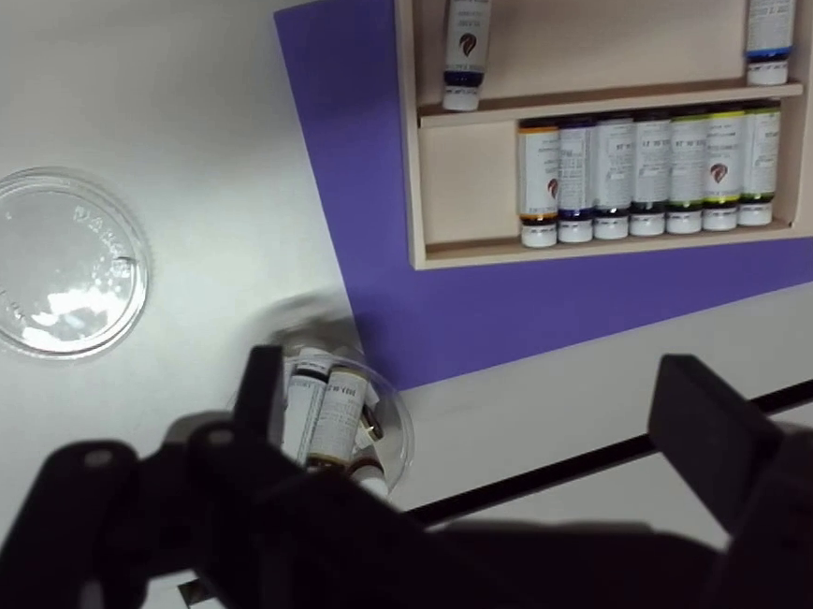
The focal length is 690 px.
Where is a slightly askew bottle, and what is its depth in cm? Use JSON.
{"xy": [762, 119], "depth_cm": 42.8}
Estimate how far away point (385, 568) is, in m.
0.08
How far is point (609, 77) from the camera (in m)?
0.43
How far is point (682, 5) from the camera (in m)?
0.43
